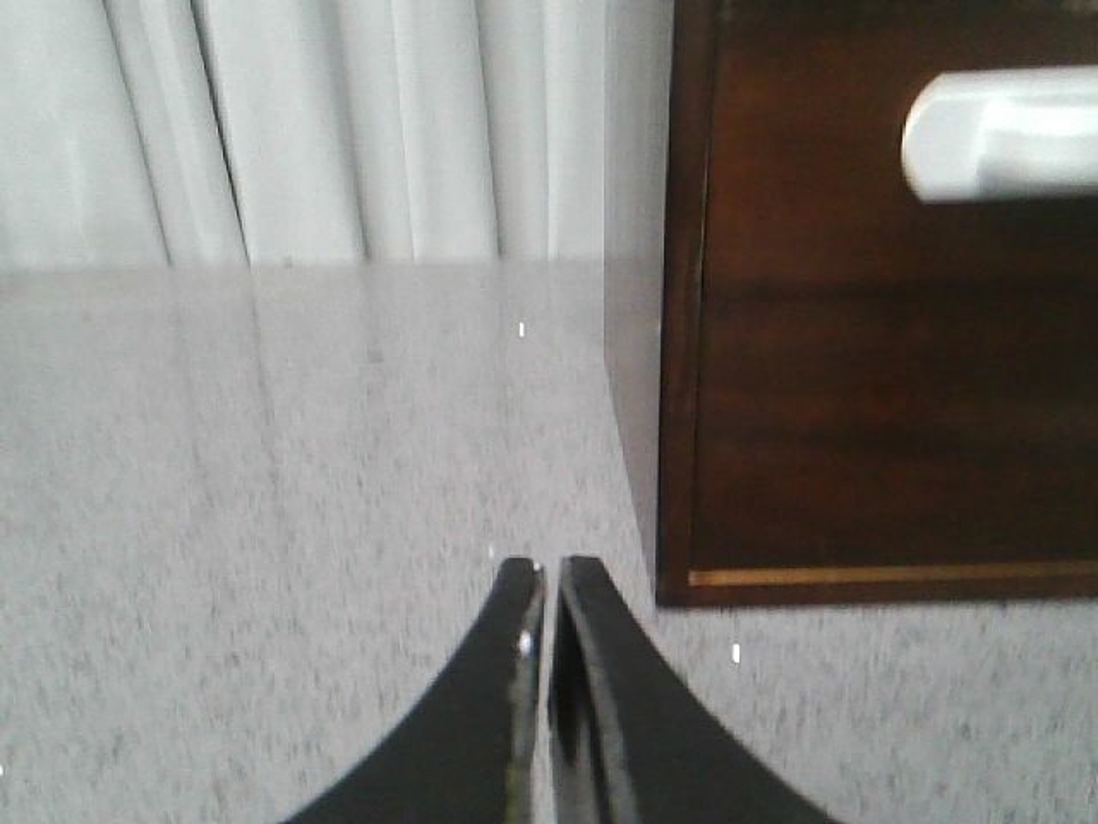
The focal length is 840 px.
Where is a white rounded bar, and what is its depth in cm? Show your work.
Location: (1004, 129)
Opposite edges: (997, 70), (1003, 198)
Size in pixels = sqrt((1003 - 997)^2 + (198 - 70)^2) = 128 px
True size ≈ 3.6 cm
Distance from the camera = focal length * true size / size in pixels = 840 * 3.6 / 128 = 23.6 cm
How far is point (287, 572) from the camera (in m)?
0.349
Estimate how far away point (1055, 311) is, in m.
0.268
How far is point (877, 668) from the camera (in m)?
0.286
